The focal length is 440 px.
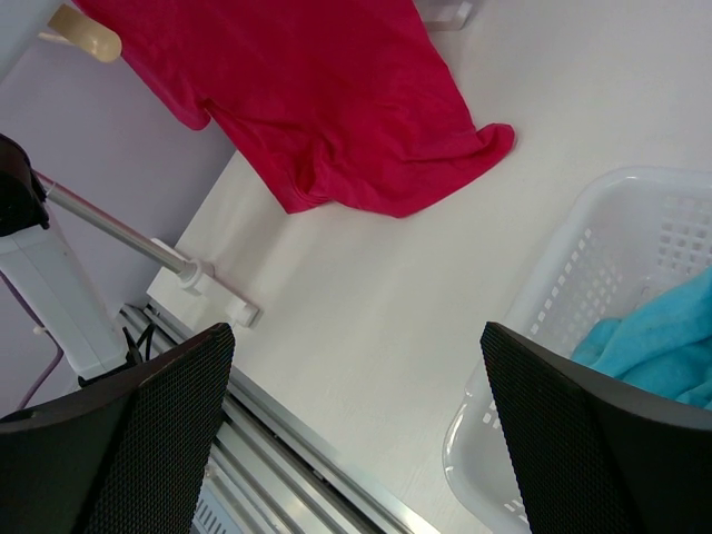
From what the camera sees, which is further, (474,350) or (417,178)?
(417,178)

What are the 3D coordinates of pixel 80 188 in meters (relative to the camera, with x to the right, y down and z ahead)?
(-0.472, -0.140, 0.727)

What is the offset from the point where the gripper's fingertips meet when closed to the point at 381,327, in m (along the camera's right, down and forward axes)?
(0.025, 0.044, 0.345)

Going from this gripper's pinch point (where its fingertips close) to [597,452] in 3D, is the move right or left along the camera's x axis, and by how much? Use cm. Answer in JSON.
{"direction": "right", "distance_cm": 4.4}

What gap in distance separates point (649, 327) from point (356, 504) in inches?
11.99

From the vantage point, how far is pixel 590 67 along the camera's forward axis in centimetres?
49.0

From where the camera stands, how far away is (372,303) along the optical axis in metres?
0.515

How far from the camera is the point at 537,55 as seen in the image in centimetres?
54.1

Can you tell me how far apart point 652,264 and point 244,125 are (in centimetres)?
58.1

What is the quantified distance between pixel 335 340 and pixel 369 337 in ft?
0.158

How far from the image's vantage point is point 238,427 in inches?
21.47

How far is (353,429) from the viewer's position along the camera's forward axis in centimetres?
45.7

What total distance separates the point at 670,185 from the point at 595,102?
22.1 cm

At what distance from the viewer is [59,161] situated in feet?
2.279

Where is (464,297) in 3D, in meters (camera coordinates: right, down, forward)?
(0.108, 0.027, 0.454)

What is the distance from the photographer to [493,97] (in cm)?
55.1

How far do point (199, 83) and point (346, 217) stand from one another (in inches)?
11.72

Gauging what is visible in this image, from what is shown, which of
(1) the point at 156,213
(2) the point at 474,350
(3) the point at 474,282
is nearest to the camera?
(2) the point at 474,350

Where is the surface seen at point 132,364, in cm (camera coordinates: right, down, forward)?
(-27.0, 11.0, 51.2)

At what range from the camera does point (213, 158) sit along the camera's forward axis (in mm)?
874

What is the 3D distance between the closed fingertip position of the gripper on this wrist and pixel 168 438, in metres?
0.068

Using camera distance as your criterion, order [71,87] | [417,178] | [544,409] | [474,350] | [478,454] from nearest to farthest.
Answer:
[544,409] → [478,454] → [474,350] → [417,178] → [71,87]

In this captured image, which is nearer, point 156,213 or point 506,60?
point 506,60

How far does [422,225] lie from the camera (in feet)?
1.721

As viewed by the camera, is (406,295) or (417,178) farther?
(417,178)

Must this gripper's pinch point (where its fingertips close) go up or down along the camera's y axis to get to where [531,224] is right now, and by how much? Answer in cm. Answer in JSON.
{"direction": "up", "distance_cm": 6.8}

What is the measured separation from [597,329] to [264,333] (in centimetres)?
40.8
